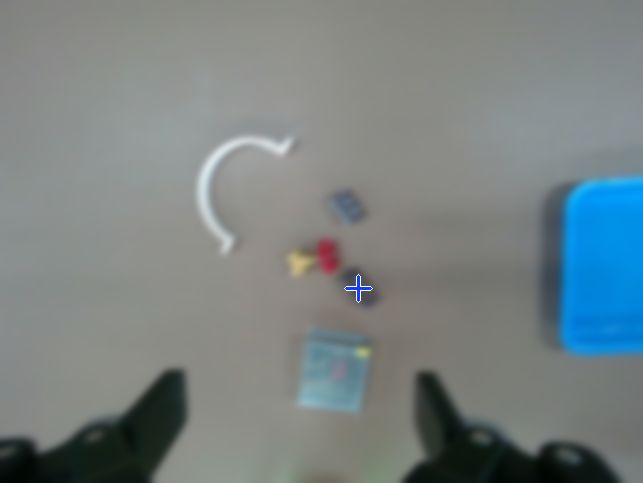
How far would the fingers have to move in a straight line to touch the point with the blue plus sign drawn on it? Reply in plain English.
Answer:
It's 17.0 in.
